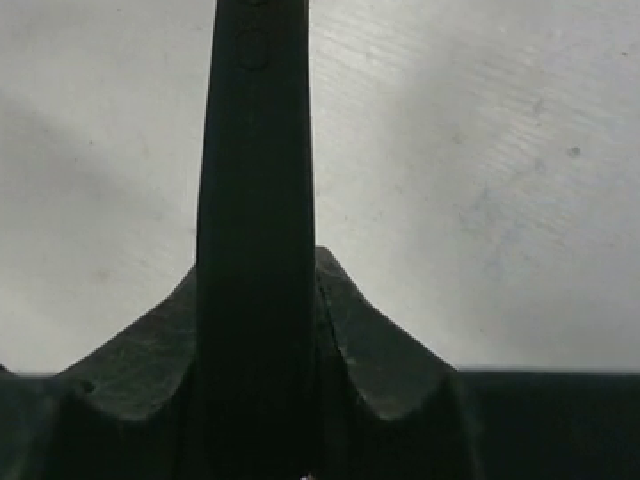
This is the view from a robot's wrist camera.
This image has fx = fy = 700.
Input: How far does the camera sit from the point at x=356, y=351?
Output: 9.0 centimeters
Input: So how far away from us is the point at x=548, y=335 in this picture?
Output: 26.7 centimeters
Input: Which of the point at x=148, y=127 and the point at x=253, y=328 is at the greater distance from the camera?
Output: the point at x=148, y=127
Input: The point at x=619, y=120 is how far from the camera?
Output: 25.9 centimeters
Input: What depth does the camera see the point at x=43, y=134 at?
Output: 33.7 centimeters
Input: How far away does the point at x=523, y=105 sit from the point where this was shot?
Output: 26.9 centimeters
